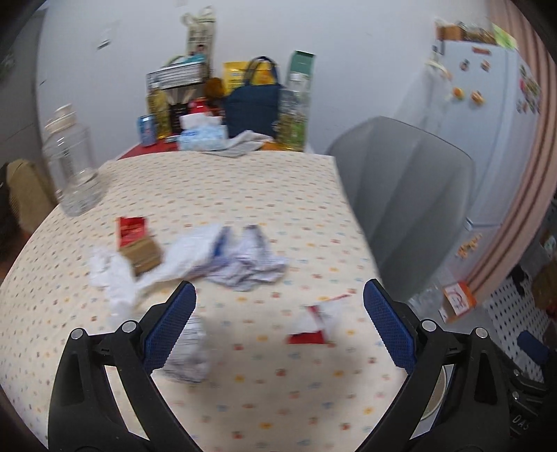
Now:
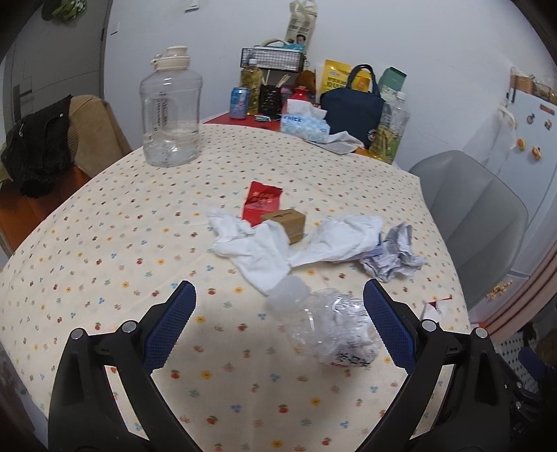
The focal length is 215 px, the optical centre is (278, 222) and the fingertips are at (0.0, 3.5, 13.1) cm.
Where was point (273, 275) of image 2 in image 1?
[127, 300]
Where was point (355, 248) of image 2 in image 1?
[185, 265]
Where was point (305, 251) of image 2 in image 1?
[151, 273]
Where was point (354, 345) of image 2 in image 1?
[179, 363]
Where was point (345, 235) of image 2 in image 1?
[178, 252]
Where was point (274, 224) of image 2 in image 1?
[122, 255]
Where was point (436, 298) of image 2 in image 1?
[324, 299]
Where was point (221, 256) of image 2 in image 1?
[99, 288]
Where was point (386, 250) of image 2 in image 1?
[232, 258]
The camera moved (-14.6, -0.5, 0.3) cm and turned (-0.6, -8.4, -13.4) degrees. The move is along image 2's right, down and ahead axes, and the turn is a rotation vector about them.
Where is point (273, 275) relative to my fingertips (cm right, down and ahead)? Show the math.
Same point in image 1: (127, 300)
Lens distortion: too large to triangulate
Estimated depth ~ 19.8 cm
Right of the camera = (x - centre x) * depth / focal length = (273 - 278) * 19.8 / 215 = -0.5 cm
Down from the camera = (y - centre y) * depth / focal length = (275 - 222) * 19.8 / 215 = 4.9 cm
Offset = (right, down, depth) - fingertips = (-0.5, 4.9, 19.8) - (0.0, 3.5, 13.1) = (-0.5, 1.4, 6.7) cm
Would the fingertips close on that exact spot? no
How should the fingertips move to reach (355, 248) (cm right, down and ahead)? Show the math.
Same point in image 1: (185, 265)
Lens distortion: too large to triangulate
Estimated depth ~ 20.7 cm
Right of the camera ~ 7.9 cm
Down from the camera ~ 2.6 cm
Offset = (right, down, depth) - fingertips = (7.9, 2.6, 20.7) - (0.0, 3.5, 13.1) = (7.9, -0.9, 7.6) cm
Would the fingertips close on that exact spot? no
